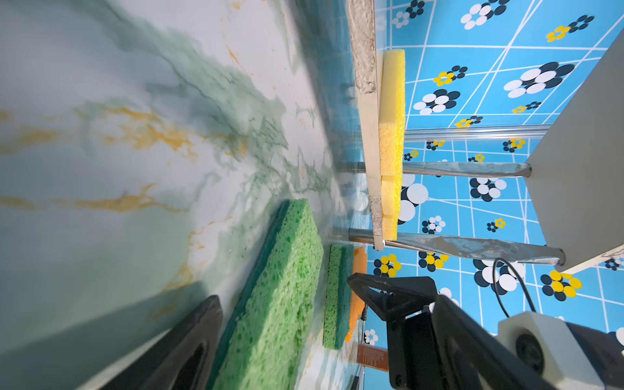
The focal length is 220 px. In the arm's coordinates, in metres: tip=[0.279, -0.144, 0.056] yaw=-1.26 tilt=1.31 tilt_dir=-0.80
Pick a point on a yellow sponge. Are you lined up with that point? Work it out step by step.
Yellow sponge: pixel (393, 82)
Where the gripper would land, going straight down: (226, 290)
Error right in the image ≈ 0.133 m
Error up in the image ≈ 0.137 m
Image right, in the arm's axes = (cos(yaw), sin(yaw)) = (cos(-1.26), sin(-1.26)) = (0.306, -0.952)
Image up, in the arm's axes = (-sin(yaw), cos(yaw)) = (0.952, 0.306)
Move = error right × image right + error up × image up = 0.133 × (0.306, -0.952) + 0.137 × (0.952, 0.306) = (0.171, -0.085) m
Target = tip + move = (0.279, -0.144) + (0.171, -0.085) = (0.450, -0.229) m
Length of the move = √(0.171² + (-0.085)²) = 0.191 m
Lined up (within 0.02 m)? 0.191 ≥ 0.02, so no
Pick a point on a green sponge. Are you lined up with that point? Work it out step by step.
Green sponge: pixel (341, 252)
Where the gripper would land, going straight down: (226, 290)
Error right in the image ≈ 0.191 m
Error up in the image ≈ -0.042 m (measured in the arm's xy plane; from this camera angle, the point appears above the landing spot)
Image right, in the arm's axes = (cos(yaw), sin(yaw)) = (cos(-1.26), sin(-1.26)) = (0.306, -0.952)
Image up, in the arm's axes = (-sin(yaw), cos(yaw)) = (0.952, 0.306)
Move = error right × image right + error up × image up = 0.191 × (0.306, -0.952) + (-0.042) × (0.952, 0.306) = (0.018, -0.195) m
Target = tip + move = (0.279, -0.144) + (0.018, -0.195) = (0.297, -0.339) m
Length of the move = √(0.018² + (-0.195)²) = 0.196 m
Lined up (within 0.02 m)? 0.196 ≥ 0.02, so no
